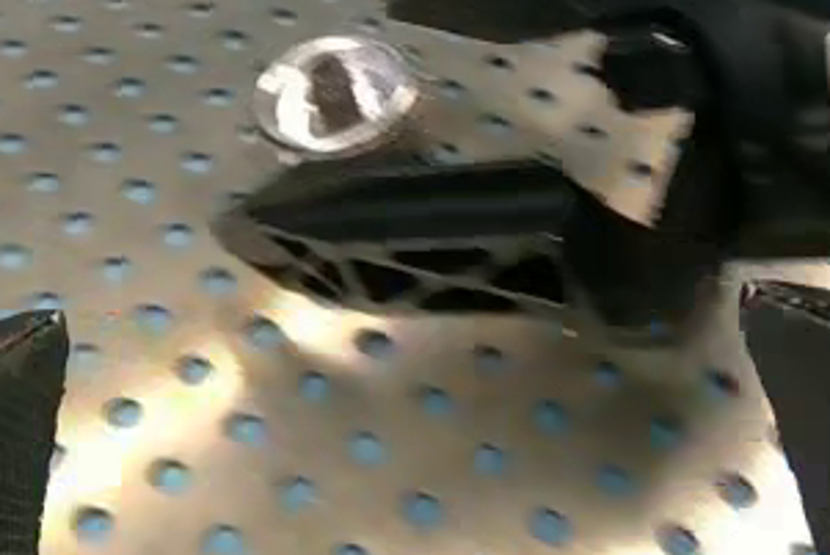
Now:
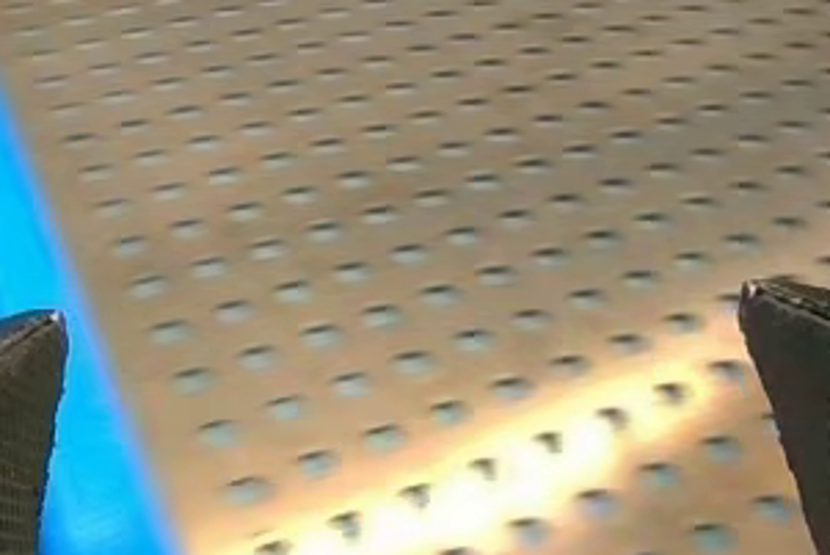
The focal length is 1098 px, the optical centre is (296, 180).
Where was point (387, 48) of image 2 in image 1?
out of view
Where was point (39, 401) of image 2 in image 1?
on the gripper
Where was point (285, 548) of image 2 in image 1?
out of view
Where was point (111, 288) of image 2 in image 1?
out of view
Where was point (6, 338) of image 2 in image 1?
on the gripper
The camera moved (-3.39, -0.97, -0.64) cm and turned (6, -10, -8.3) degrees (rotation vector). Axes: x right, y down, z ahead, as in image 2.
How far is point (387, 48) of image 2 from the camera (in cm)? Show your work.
Same point in image 1: out of view, so can't triangulate
Estimated depth ≈ 34.5 cm
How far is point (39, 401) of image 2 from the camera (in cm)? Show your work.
Same point in image 1: it moves with the camera, so can't triangulate
Estimated depth ≈ 9.8 cm
